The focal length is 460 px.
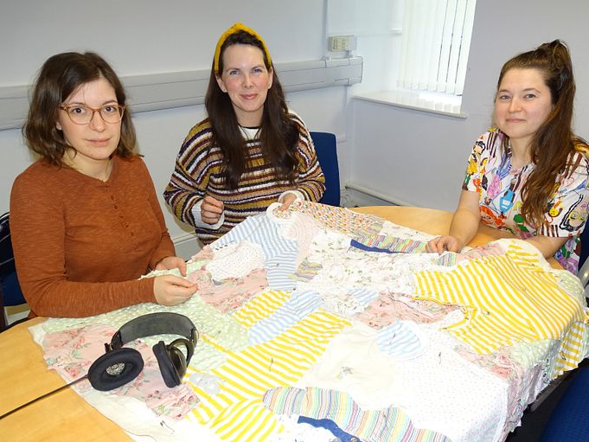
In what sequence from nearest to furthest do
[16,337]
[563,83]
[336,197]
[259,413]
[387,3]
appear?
1. [259,413]
2. [16,337]
3. [563,83]
4. [336,197]
5. [387,3]

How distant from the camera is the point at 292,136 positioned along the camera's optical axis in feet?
6.75

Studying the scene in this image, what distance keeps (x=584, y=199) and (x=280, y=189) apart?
114 cm

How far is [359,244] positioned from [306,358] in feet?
1.98

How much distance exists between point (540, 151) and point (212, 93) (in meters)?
1.28

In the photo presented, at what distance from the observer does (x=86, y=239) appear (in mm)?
1407

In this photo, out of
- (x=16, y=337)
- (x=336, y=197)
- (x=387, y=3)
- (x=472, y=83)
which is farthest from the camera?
(x=387, y=3)

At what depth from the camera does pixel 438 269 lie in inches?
51.5

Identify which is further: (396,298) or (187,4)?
(187,4)

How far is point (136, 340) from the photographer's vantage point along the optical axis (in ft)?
3.61

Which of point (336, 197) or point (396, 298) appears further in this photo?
point (336, 197)

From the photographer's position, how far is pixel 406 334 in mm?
1093

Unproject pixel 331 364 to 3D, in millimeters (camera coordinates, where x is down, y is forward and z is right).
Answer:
(315, 1010, 82)

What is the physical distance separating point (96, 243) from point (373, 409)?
98cm

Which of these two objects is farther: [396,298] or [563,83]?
[563,83]

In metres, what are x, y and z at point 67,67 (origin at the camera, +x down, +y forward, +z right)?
(-0.43, 1.29, -0.63)

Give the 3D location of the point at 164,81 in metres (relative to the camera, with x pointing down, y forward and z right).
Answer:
(-0.79, 2.62, -0.74)

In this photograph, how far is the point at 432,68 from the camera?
3571 mm

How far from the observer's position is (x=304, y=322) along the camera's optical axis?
1.15 m

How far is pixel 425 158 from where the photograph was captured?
11.3 feet

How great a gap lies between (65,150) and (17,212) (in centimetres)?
23

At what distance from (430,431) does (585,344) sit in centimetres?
67

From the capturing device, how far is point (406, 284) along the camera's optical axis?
128 cm
